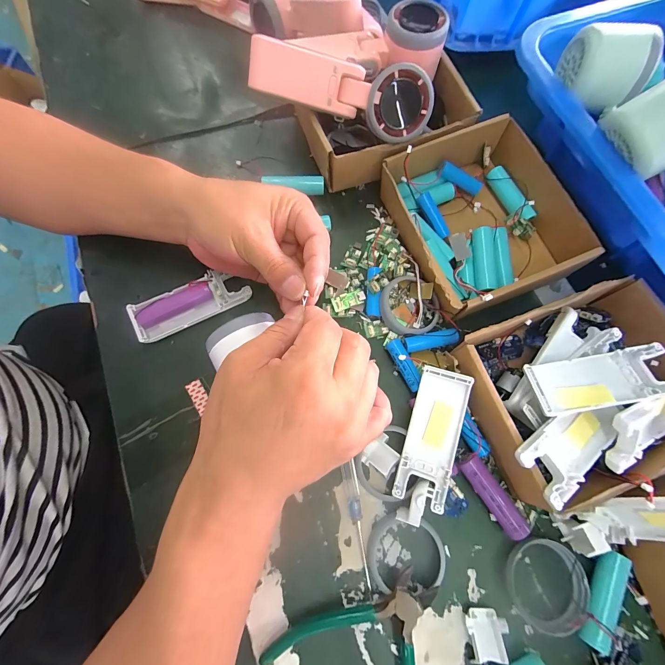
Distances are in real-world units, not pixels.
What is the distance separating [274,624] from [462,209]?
0.40m

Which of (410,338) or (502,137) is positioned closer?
(410,338)

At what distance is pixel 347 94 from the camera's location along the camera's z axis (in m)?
0.29

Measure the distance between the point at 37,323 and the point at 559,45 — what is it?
0.67 meters

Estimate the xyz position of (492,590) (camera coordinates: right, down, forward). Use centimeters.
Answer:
(12.2, 19.6, 24.0)

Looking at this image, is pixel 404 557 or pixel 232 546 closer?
pixel 232 546

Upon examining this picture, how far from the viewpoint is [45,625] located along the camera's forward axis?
1.004 ft

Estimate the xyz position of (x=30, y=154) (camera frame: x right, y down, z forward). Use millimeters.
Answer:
(-245, -144, 256)

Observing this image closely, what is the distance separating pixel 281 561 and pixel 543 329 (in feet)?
0.99

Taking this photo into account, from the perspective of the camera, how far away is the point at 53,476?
30.5cm

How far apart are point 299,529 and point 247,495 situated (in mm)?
103

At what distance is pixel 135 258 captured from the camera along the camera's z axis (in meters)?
0.31

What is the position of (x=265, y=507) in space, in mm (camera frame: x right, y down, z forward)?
(-38, 100, 180)

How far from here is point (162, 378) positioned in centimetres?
27.8

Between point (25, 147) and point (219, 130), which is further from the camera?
point (219, 130)

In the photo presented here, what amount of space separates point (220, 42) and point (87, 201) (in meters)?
0.34

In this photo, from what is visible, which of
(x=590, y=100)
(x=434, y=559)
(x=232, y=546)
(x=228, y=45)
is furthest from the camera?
(x=228, y=45)

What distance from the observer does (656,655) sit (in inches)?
9.10

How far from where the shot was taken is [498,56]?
0.41 m

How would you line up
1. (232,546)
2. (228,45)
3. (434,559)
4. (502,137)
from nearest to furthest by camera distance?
(232,546), (434,559), (502,137), (228,45)

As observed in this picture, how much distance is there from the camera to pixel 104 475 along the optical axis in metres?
0.36

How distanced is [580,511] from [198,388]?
1.017 ft

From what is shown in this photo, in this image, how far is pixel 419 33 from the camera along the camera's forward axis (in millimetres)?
289
